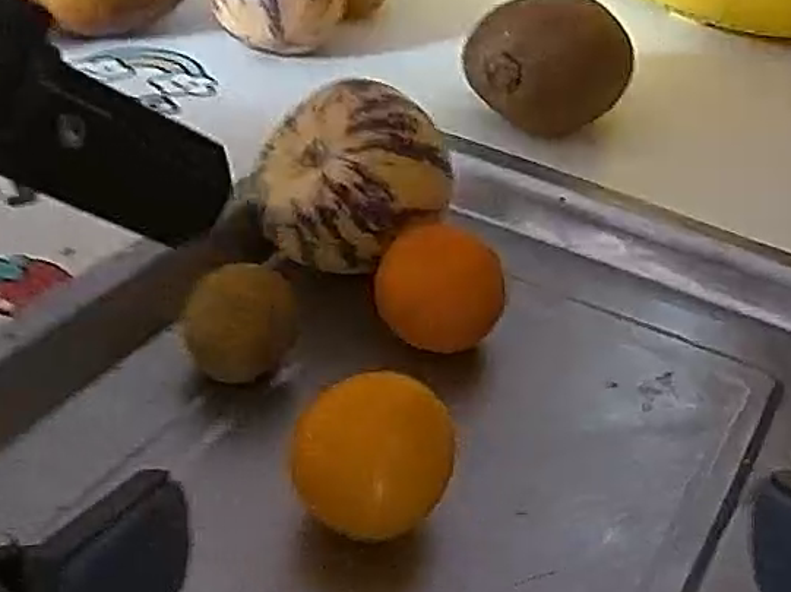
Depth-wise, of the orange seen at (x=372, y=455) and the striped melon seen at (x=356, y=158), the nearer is the orange.
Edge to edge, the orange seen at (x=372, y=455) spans 3.2 cm.
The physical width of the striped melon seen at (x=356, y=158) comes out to 5.2 cm.
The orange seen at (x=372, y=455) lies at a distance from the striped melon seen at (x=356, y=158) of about 9.1 cm.
